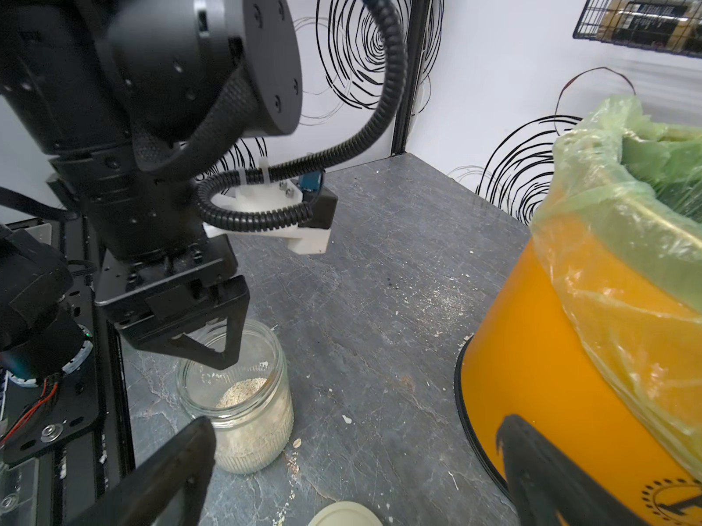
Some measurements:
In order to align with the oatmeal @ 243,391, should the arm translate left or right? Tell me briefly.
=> The answer is left.
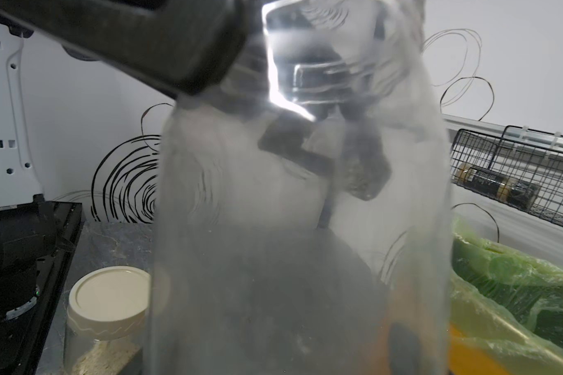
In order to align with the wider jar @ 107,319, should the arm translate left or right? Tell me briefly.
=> The answer is left.
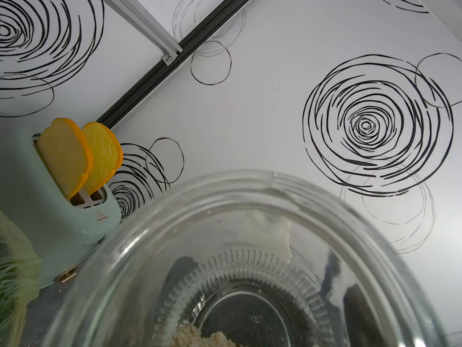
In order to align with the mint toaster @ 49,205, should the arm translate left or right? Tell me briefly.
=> The answer is left.
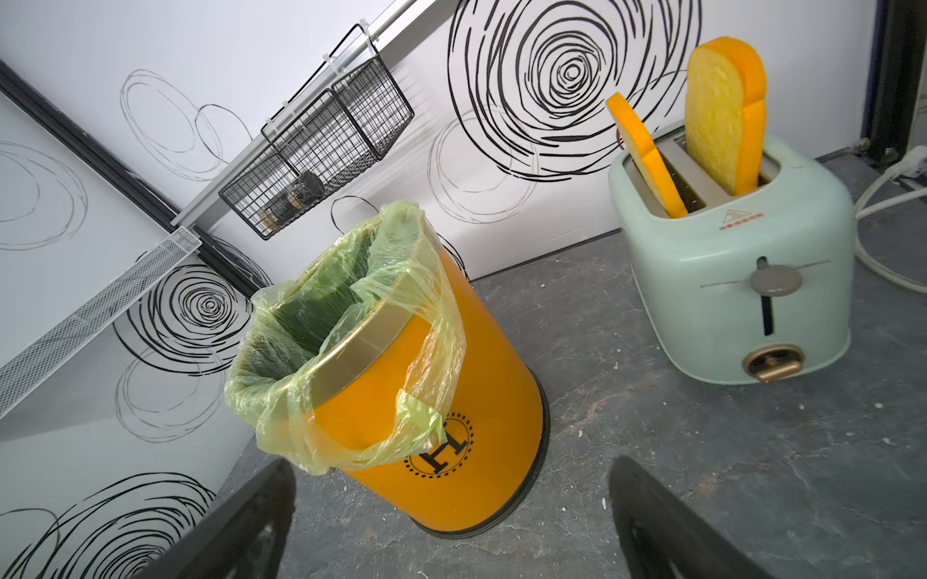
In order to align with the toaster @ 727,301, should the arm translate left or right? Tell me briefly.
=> The answer is right.
